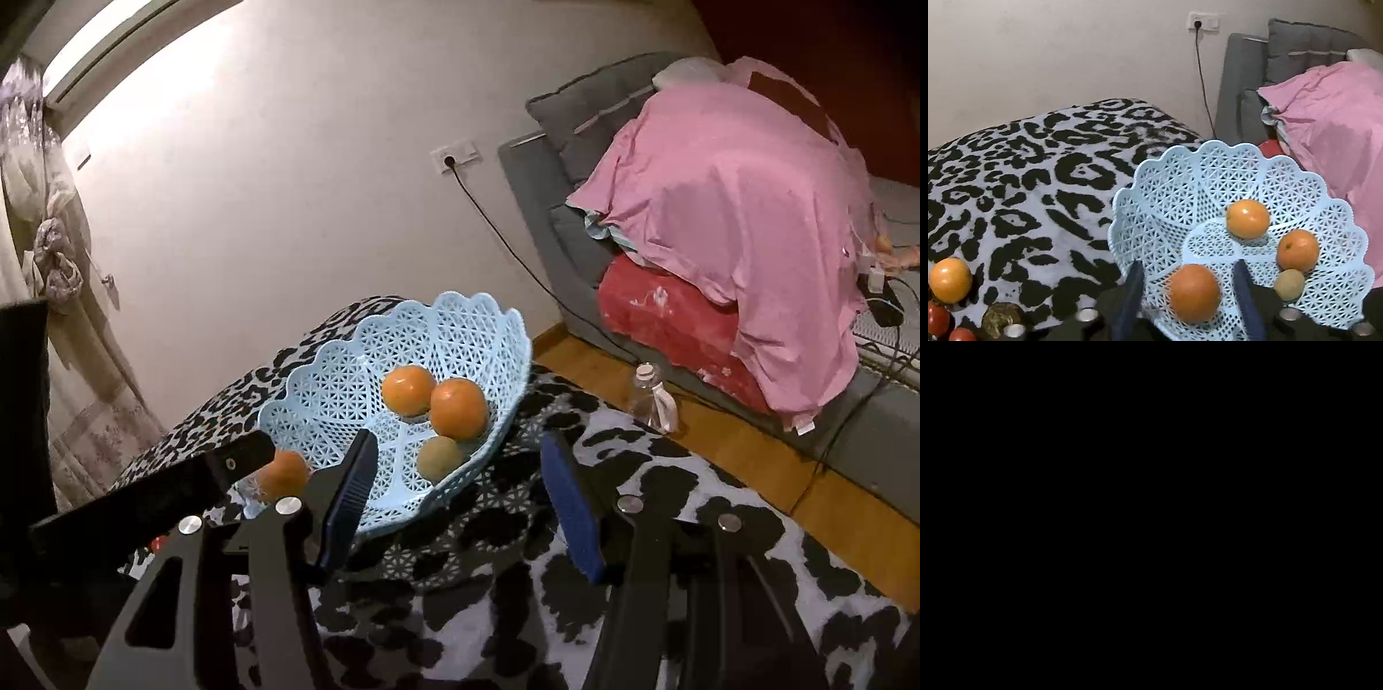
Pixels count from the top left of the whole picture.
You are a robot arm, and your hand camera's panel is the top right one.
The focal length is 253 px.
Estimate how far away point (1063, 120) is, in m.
0.377
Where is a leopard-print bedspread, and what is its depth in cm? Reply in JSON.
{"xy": [1027, 178], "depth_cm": 25.8}
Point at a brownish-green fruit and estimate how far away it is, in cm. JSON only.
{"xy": [1290, 284], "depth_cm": 18.5}
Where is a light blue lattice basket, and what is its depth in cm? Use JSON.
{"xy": [1273, 178], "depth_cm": 26.4}
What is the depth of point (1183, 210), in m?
0.244
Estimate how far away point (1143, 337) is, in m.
0.159
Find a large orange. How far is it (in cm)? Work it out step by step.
Position in the image: (1194, 297)
Edge pixels: (1166, 294), (1220, 294)
Span in pixels = 1220 - 1166 = 54 px
True span ≈ 3.3 cm
Depth = focal length * true span / span in pixels = 253 * 3.3 / 54 = 15.5 cm
